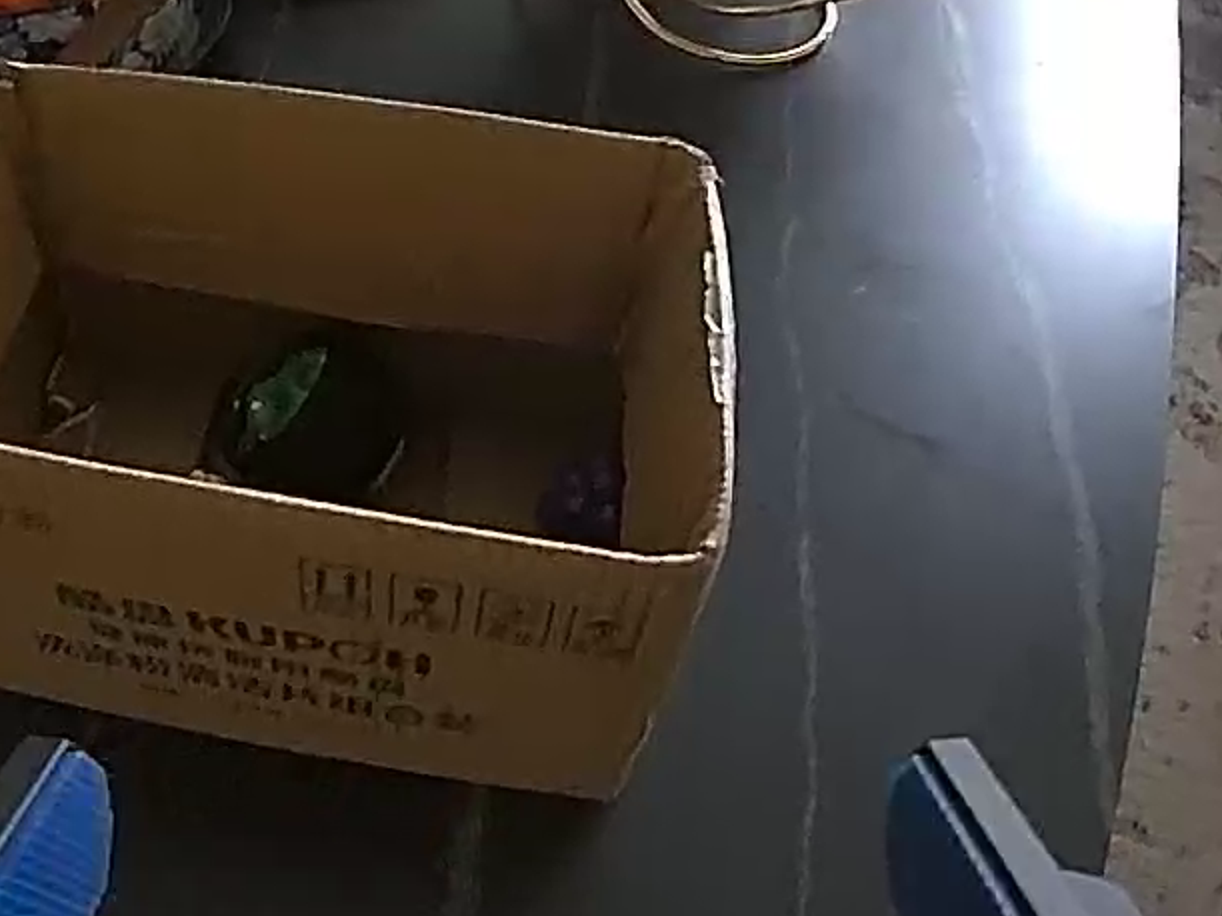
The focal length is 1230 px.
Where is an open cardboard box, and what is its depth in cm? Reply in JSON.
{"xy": [335, 633], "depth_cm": 31.1}
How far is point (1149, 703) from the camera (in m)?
0.862
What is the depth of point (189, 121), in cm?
37.0
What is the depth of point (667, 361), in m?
0.352
